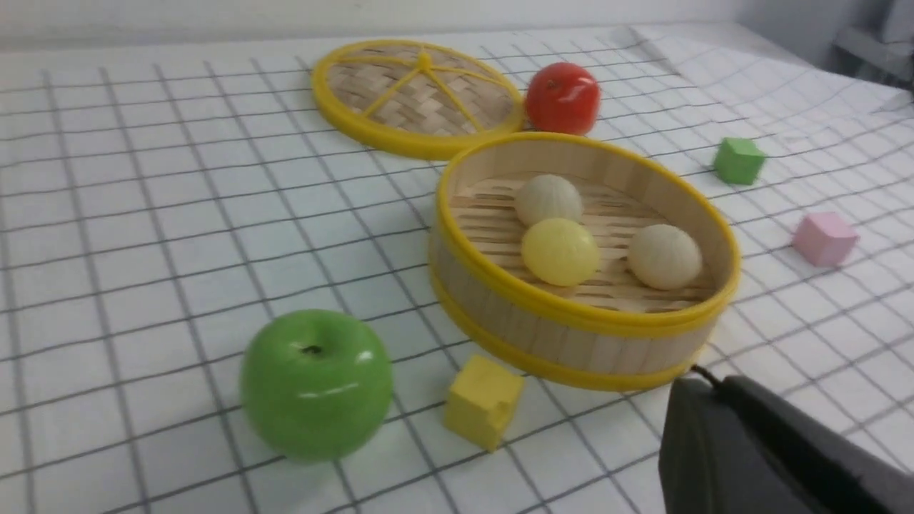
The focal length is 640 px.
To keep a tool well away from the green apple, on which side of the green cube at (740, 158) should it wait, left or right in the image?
right
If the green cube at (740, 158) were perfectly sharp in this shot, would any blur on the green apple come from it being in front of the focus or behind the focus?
in front of the focus
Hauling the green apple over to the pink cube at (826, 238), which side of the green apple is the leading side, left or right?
right
